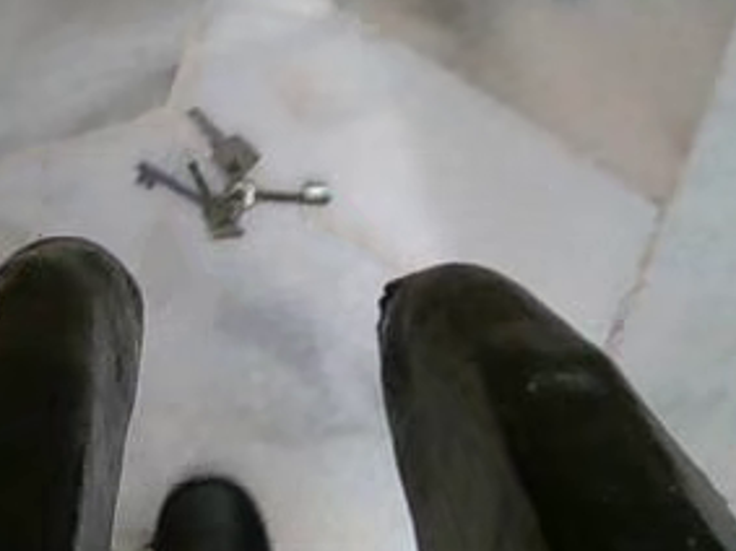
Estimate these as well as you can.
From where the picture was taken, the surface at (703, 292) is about 68.5 cm away.
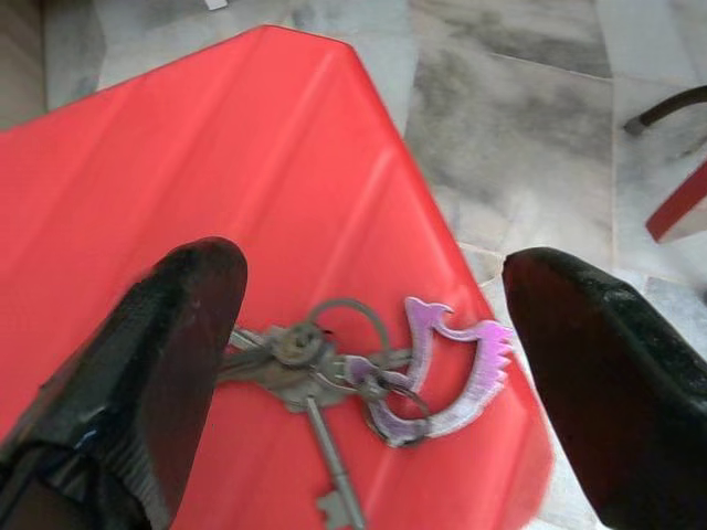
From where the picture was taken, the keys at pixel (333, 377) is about 16.1 cm away.
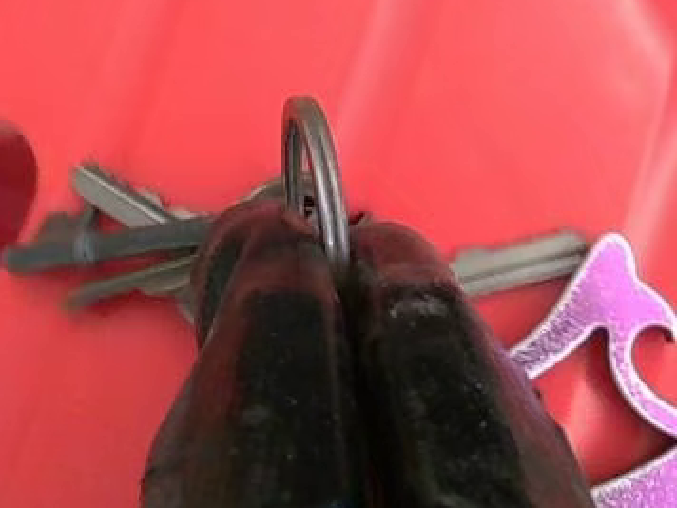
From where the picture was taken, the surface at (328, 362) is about 6.1 cm away.
